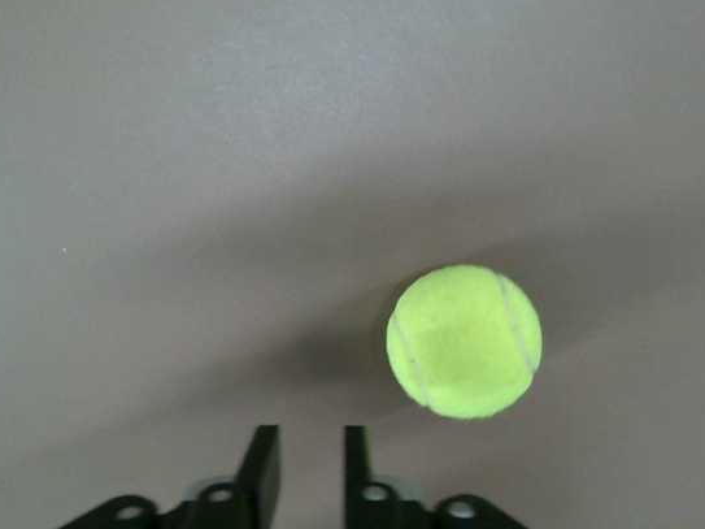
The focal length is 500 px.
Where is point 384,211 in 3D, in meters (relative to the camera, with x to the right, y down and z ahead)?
(0.015, -0.025, 0.237)

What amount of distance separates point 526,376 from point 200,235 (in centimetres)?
15.9

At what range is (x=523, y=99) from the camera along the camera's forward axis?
0.745ft

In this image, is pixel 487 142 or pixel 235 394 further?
pixel 235 394

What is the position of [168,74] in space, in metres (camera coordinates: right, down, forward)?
(-0.082, -0.084, 0.220)

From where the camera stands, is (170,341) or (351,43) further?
(170,341)

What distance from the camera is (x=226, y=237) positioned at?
0.782 ft

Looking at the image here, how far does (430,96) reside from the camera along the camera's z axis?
0.226 meters

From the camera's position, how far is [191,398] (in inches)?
10.14

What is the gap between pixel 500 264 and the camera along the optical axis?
24.5cm

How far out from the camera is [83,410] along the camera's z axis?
25.8 cm

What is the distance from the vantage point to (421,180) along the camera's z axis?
0.235 meters

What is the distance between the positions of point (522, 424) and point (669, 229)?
12.1cm

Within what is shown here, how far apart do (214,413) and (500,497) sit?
0.161 metres

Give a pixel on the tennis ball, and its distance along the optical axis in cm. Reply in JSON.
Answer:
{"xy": [465, 341], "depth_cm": 20.1}

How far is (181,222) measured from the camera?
0.236m

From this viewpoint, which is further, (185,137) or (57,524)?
(57,524)
